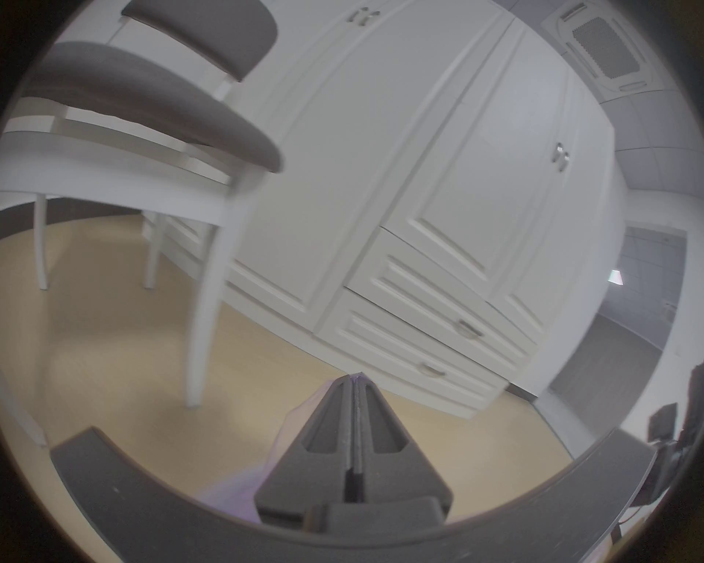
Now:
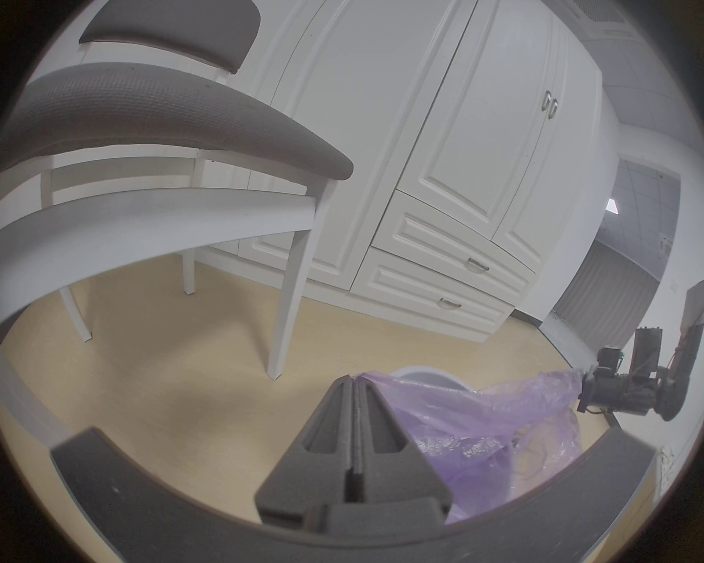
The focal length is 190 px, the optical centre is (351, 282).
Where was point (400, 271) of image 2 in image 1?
[375, 322]
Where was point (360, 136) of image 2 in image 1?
[351, 165]
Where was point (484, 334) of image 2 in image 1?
[469, 410]
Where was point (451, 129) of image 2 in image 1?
[451, 170]
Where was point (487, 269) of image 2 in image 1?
[481, 335]
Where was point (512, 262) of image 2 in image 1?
[510, 329]
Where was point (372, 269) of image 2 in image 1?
[343, 313]
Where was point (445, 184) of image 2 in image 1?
[439, 229]
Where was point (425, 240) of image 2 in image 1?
[409, 290]
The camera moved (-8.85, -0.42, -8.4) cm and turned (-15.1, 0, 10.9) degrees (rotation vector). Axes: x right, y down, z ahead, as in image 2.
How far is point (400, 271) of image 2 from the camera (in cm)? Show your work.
Match in image 1: (375, 322)
Lens distortion: small
Without the rotation = (375, 322) rotated by (15.1, 0, -10.9) degrees = (377, 266)
Parallax in x = 377 − 400 = -23 px
Pixels from centre = 377 − 351 = 26 px
Depth = (focal length × move right − pixels from centre × move ahead) / parallax = (190 × (-8.85) − 26 × (-8.4)) / (-23) = (-1681.5 − (-218.4)) / (-23) = -1463.1 / (-23) = 63.6 cm
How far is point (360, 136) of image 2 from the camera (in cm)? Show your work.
Match in image 1: (351, 165)
Lens distortion: too large to triangulate
Depth by eye ≈ 41.9 cm
